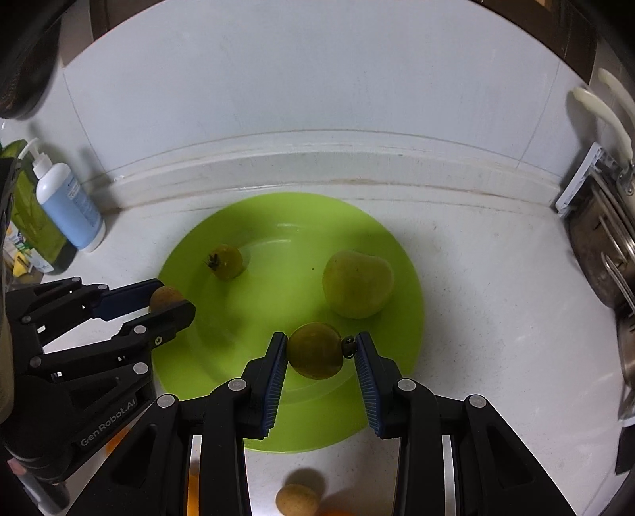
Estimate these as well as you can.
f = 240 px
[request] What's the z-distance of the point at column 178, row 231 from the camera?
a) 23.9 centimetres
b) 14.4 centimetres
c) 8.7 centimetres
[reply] a
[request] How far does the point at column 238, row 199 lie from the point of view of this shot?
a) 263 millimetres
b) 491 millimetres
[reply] a
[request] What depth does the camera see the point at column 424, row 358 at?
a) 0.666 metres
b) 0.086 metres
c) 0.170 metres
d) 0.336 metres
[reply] c
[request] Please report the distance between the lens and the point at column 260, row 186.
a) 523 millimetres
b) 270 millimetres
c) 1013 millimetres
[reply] b
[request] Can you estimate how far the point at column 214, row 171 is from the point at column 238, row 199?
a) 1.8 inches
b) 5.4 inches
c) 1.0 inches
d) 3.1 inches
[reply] a
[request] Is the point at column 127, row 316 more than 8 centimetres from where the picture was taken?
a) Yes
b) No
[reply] a
